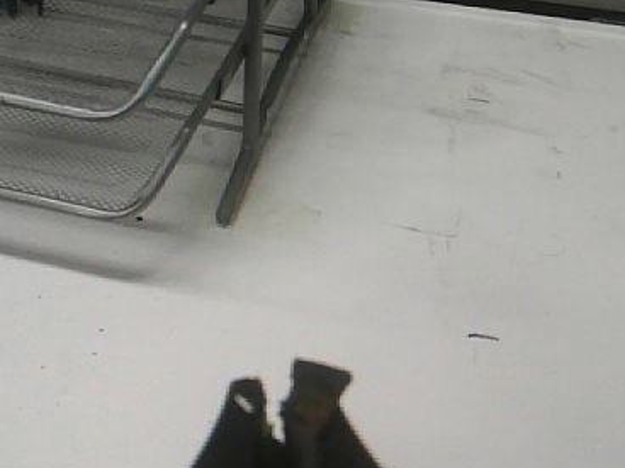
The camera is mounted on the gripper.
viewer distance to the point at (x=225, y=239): 47 cm
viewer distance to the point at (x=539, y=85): 59 cm
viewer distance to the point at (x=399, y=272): 46 cm
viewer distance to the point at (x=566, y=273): 46 cm
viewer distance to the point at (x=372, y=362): 41 cm
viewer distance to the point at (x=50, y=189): 48 cm
